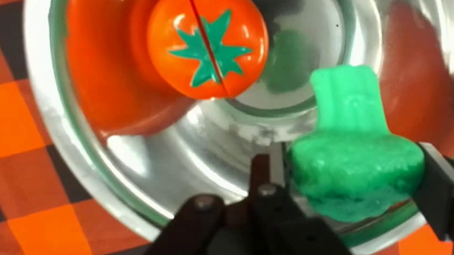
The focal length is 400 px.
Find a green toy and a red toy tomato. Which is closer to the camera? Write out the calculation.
Green toy: pixel (352, 166), depth ≈ 14.2 cm
Red toy tomato: pixel (207, 43), depth ≈ 18.1 cm
Comparison: 14.2 < 18.1
Closer to the camera: green toy
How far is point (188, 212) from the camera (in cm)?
11.2
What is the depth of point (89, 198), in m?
0.254
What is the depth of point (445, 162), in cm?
14.8
